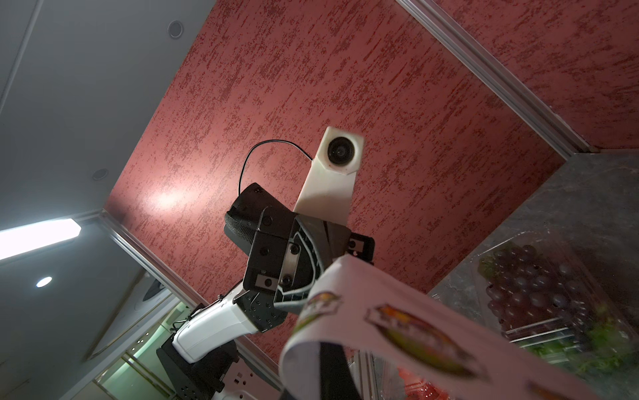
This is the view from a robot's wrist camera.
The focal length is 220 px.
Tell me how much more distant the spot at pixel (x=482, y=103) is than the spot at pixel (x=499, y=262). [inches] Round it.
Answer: ~6 inches.
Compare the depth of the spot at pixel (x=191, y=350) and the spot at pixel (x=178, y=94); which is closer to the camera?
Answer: The spot at pixel (x=191, y=350).
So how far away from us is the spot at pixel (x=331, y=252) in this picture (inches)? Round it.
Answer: ~5 inches.
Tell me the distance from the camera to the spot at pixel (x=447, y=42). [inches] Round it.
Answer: ~21 inches.
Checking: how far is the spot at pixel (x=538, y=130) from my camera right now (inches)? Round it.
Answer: ~22 inches.
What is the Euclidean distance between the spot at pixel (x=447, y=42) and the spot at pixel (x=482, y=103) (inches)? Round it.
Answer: ~7 inches.
